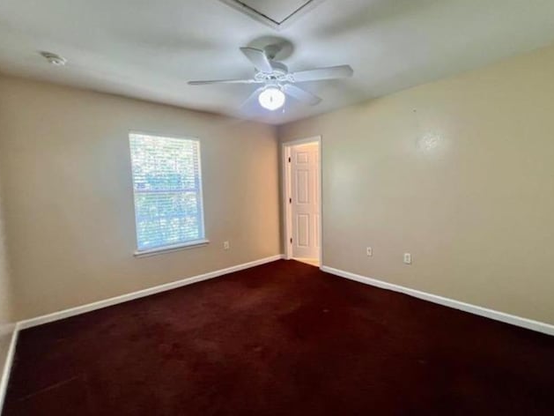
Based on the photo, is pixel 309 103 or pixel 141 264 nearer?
pixel 309 103

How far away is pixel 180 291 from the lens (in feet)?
11.2

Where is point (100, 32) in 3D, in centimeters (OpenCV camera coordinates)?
(-119, -118, 178)

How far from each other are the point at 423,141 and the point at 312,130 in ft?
5.36

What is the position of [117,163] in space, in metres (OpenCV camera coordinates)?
(-1.80, -0.50, 3.00)

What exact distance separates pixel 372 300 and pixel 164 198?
9.27 feet

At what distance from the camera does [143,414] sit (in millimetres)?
1558

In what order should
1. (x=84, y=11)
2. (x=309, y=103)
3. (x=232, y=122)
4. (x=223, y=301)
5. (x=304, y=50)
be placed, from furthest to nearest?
(x=232, y=122)
(x=223, y=301)
(x=309, y=103)
(x=304, y=50)
(x=84, y=11)

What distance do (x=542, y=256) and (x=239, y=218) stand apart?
3427 millimetres

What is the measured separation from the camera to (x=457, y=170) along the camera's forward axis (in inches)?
106

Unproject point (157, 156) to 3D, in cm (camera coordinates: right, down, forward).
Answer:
(-151, -65, 335)

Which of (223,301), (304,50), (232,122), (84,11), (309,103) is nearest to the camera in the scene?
(84,11)

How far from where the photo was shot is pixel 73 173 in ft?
8.95

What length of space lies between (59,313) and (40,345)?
49 cm

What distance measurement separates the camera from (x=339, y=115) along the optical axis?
3.70 m

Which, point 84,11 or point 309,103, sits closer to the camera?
point 84,11

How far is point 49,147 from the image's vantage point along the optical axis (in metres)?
2.59

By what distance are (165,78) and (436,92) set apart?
2.74m

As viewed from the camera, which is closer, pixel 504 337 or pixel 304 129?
pixel 504 337

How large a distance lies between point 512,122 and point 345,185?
5.97 feet

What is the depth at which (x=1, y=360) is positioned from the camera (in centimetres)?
178

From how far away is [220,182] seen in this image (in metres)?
3.91

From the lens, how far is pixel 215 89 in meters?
2.81
